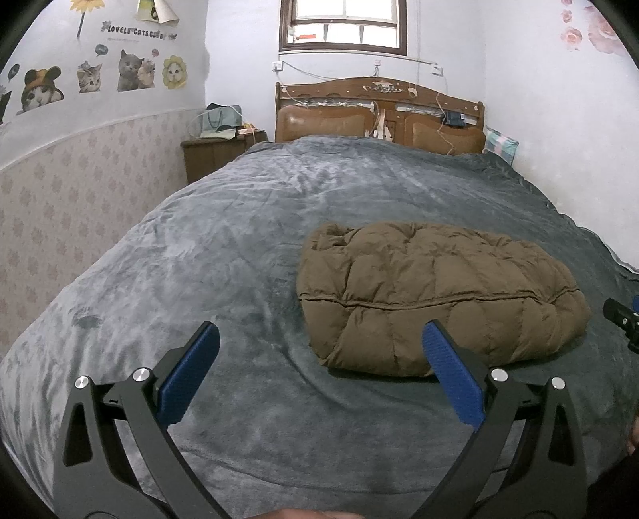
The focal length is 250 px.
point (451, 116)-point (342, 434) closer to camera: Point (342, 434)
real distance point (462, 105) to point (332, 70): 1.2m
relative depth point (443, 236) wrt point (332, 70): -1.3m
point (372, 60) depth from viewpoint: 1.7m
